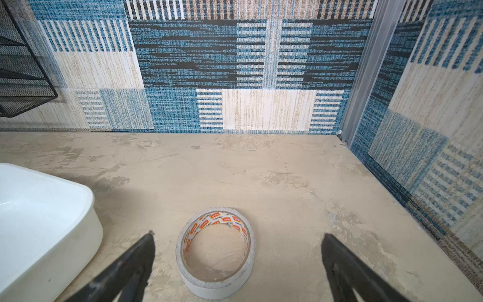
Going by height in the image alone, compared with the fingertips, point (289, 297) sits lower.
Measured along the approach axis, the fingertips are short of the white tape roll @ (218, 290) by 3.1 centimeters.
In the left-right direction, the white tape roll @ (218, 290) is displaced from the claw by 2.1 centimeters left.
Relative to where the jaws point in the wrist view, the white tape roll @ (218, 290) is 10.5 centimeters down.
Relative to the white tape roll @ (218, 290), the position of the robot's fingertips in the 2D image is higher.
